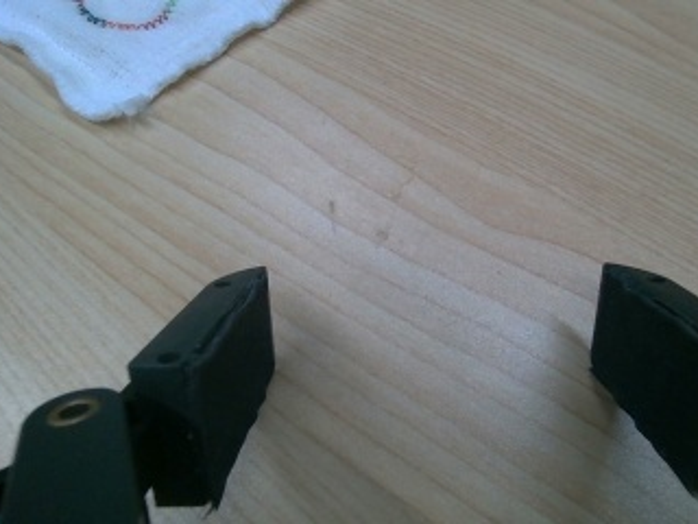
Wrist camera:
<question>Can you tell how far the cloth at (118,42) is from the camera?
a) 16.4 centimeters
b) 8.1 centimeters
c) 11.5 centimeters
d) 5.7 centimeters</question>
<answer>a)</answer>
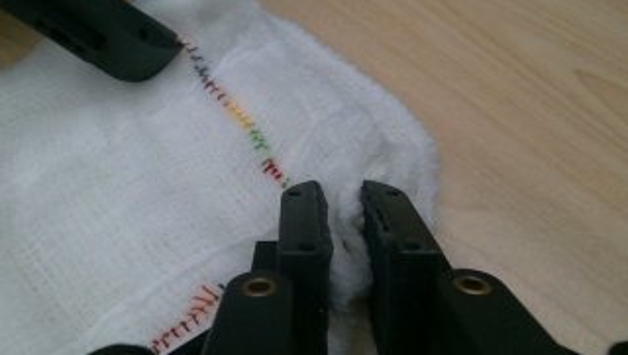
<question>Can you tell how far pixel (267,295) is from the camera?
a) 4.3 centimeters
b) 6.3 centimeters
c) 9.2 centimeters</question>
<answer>b)</answer>
